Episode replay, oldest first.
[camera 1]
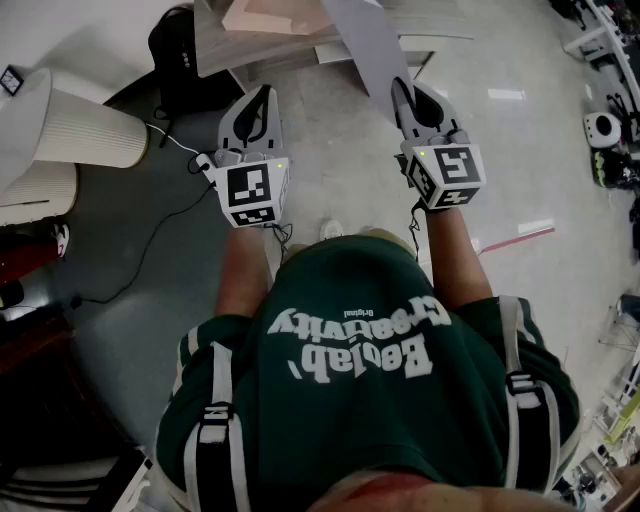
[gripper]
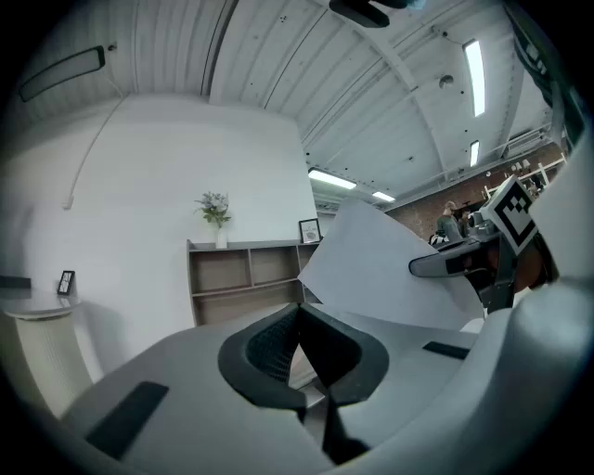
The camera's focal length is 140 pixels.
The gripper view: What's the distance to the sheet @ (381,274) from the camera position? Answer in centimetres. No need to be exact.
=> 22
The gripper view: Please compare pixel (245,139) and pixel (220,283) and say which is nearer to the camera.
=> pixel (220,283)
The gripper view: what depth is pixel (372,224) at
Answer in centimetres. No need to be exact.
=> 24
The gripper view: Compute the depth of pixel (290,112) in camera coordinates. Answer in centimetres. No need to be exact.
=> 165
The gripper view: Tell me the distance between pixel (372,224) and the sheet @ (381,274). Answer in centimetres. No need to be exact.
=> 9
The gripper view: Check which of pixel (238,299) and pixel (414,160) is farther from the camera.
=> pixel (414,160)
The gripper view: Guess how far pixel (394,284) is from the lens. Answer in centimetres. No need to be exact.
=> 21
